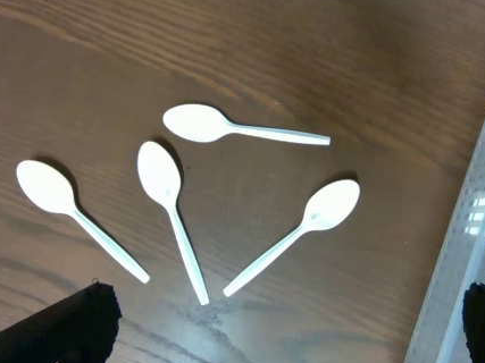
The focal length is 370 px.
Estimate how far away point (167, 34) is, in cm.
39.3
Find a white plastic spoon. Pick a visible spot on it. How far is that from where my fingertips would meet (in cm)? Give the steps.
Where the fingertips would meet: pixel (282, 304), depth ≈ 9.5 cm
White plastic spoon: pixel (159, 172), depth ≈ 36.7 cm
Ahead = object depth - fingertip depth = 36.7 - 9.5 = 27.2 cm
Right of the fingertips ≈ -12.5 cm
Down from the fingertips ≈ -3.4 cm
Total distance = √(ahead² + right² + down²) = √(27.2² + (-12.5)² + (-3.4)²) = 30.1 cm
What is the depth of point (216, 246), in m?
0.368
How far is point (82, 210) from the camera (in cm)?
36.9
